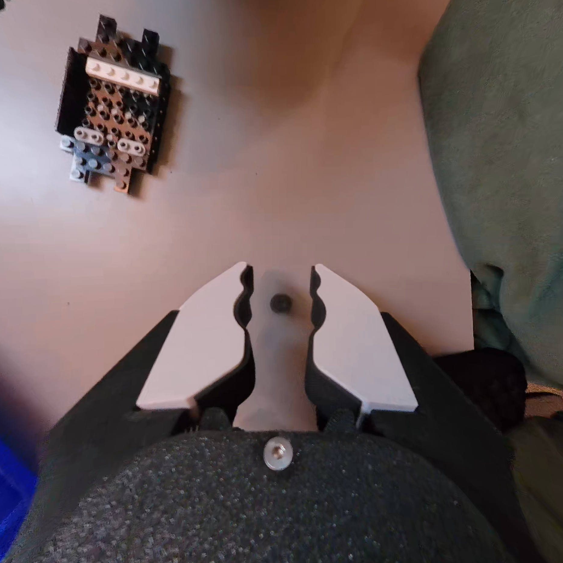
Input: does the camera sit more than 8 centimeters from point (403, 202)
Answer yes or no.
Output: Yes
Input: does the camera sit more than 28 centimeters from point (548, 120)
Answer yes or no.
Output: No
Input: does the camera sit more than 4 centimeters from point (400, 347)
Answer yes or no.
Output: Yes
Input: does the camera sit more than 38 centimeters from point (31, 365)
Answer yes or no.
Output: No
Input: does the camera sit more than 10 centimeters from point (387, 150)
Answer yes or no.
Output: Yes
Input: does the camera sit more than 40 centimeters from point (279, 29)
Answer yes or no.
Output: No
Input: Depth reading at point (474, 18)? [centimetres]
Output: About 13.6 centimeters
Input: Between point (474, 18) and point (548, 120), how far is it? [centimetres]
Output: About 7.2 centimeters
